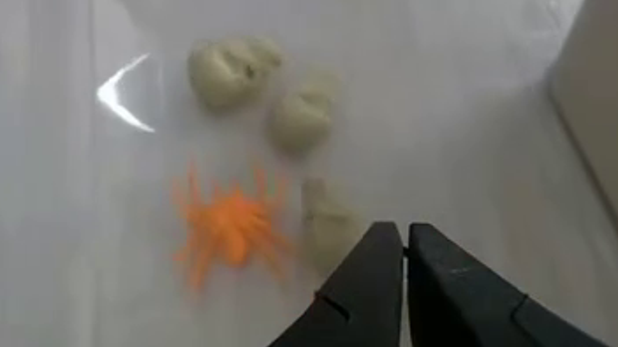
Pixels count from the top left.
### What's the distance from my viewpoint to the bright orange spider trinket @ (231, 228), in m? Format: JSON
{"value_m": 0.135}

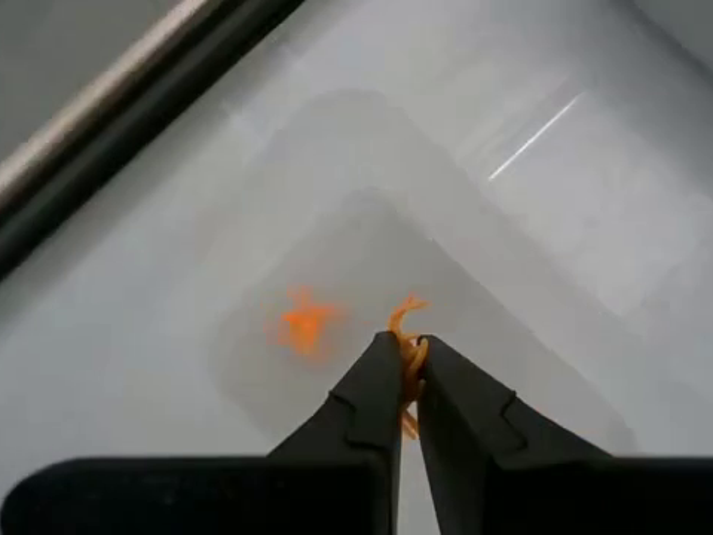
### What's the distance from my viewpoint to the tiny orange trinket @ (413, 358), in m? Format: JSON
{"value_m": 0.092}

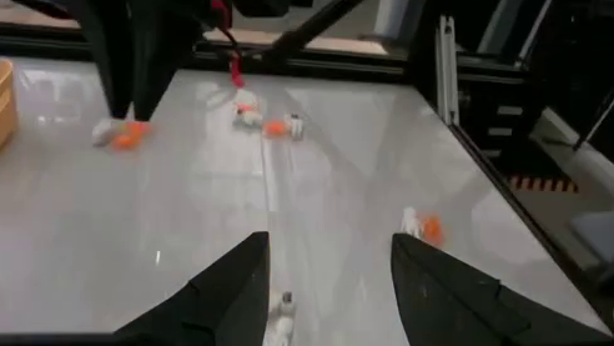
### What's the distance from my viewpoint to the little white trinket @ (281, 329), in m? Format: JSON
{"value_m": 0.255}

